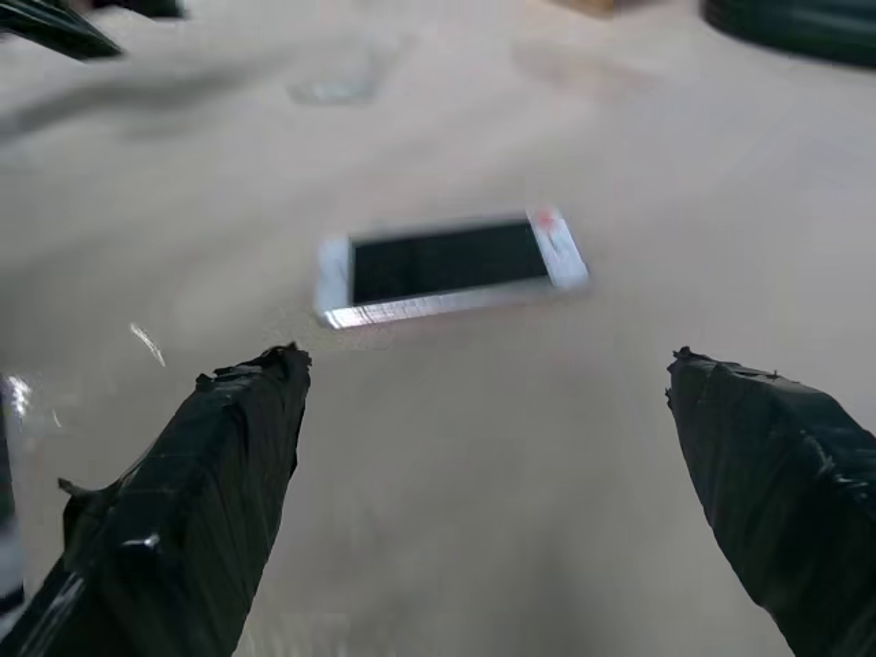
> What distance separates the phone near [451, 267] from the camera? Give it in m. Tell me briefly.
Roughly 0.247 meters.
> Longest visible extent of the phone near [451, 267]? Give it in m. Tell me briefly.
That's around 0.122 meters.
